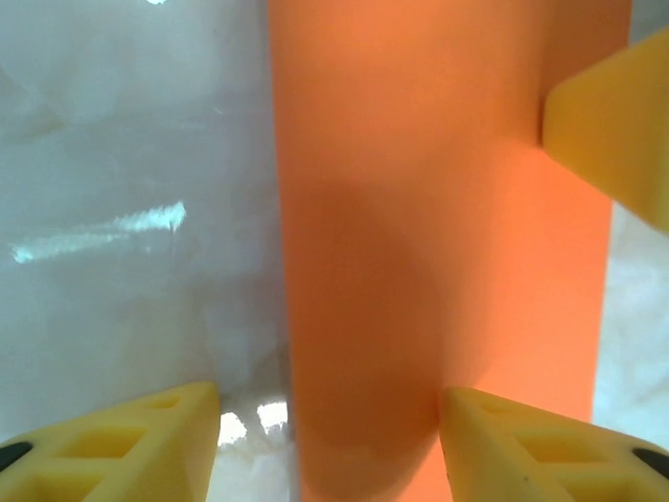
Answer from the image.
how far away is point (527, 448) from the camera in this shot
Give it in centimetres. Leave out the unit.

7.1

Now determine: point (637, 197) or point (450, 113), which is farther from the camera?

point (450, 113)

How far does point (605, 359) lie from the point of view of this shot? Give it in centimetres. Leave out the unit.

11.7

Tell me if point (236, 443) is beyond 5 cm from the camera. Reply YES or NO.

YES

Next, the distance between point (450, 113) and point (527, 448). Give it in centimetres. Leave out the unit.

6.8

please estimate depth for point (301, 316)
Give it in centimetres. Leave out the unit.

9.4

